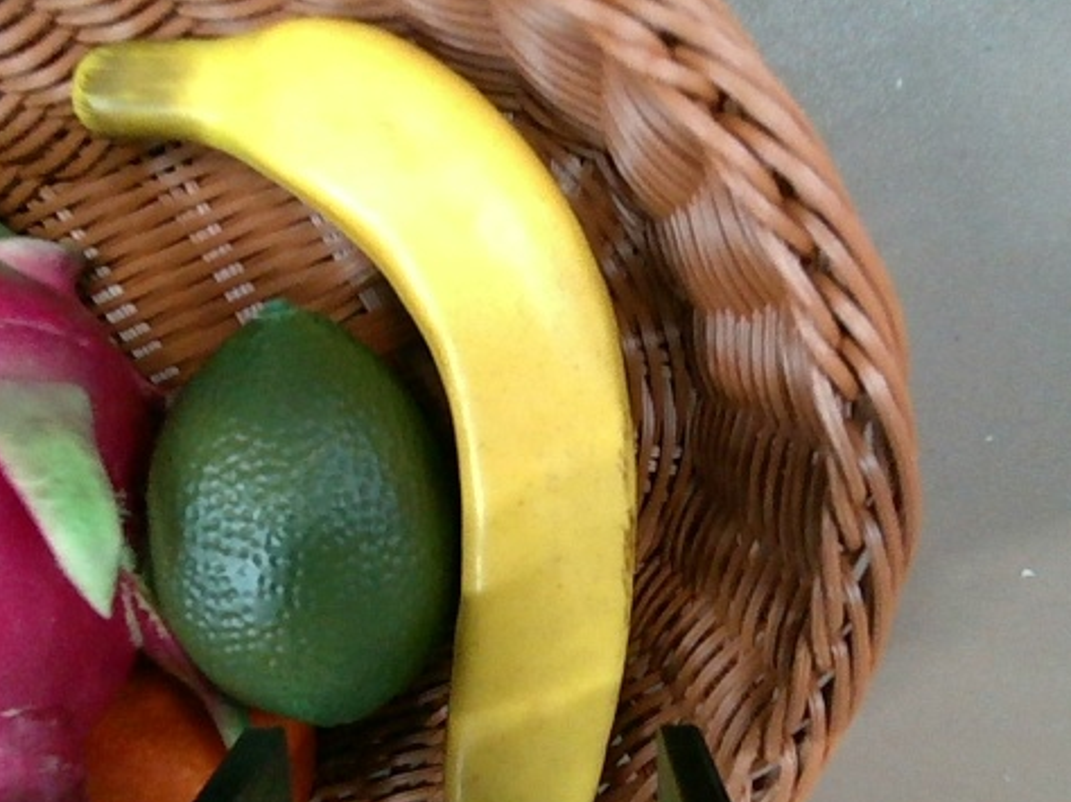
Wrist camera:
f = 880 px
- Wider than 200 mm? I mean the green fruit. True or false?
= false
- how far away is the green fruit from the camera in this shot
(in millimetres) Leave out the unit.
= 159
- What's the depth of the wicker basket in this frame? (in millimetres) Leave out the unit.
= 151
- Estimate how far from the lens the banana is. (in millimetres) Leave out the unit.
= 161
